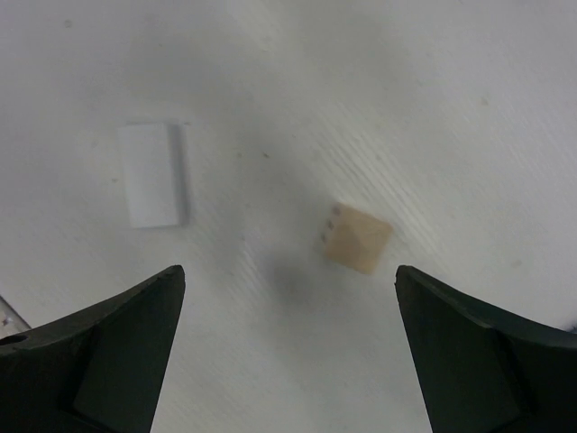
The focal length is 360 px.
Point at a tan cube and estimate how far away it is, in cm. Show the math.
Pixel: (358, 236)
Endpoints: (326, 226), (383, 251)
Size in the image = sqrt((383 - 326)^2 + (251 - 226)^2) = 62 px
Real size ≈ 3.8 cm
Depth = focal length * real size / size in the image = 360 * 3.8 / 62 = 22.1 cm
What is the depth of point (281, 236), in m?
0.213
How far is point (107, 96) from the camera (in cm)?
20.0
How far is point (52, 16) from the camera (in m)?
0.194
